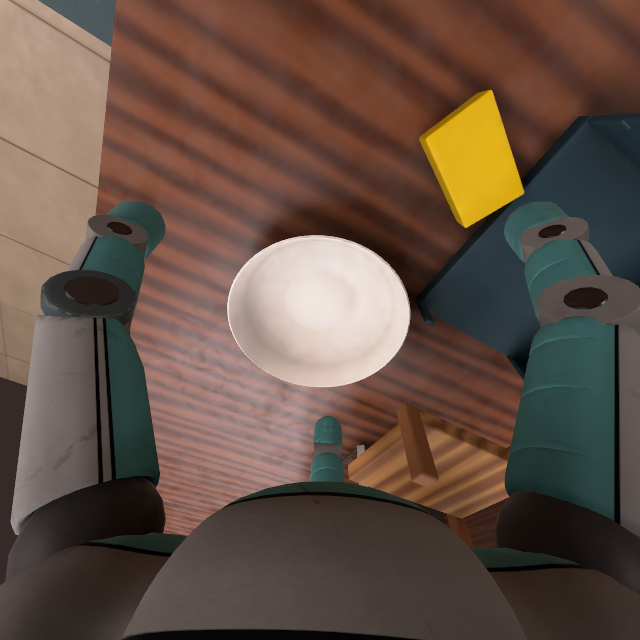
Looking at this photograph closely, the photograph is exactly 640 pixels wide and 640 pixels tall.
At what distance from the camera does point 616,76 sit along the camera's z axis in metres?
0.21

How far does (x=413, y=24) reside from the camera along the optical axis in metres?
0.20

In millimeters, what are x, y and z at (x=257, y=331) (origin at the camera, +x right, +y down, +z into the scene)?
(-71, 13, 321)

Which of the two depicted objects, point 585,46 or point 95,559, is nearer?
point 95,559

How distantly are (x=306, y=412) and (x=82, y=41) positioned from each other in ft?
4.22

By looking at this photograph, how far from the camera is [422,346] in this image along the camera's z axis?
0.36m

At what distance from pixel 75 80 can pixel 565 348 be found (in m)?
1.43

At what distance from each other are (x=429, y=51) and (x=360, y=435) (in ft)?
1.54

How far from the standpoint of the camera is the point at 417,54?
0.20 m

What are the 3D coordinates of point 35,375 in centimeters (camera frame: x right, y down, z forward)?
(-6.5, 1.3, 6.4)

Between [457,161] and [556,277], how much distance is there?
0.18 m

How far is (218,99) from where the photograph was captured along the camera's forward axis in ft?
0.73

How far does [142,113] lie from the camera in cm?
23.2

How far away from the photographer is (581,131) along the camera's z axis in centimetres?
21.3

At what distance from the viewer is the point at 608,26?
0.19 m

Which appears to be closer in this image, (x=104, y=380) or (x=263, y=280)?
(x=104, y=380)

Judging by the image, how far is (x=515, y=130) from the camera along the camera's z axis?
0.23 metres

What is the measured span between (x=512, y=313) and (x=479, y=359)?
8.2 cm

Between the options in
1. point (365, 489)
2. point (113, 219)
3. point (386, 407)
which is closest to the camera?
point (365, 489)

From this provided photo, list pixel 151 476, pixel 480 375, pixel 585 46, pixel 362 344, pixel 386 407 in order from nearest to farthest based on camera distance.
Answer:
pixel 151 476 < pixel 585 46 < pixel 362 344 < pixel 480 375 < pixel 386 407

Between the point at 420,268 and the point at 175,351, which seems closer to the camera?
the point at 420,268

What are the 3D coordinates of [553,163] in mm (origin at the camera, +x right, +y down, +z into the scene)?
(187, -126, 225)

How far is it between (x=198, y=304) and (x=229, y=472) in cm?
39.1
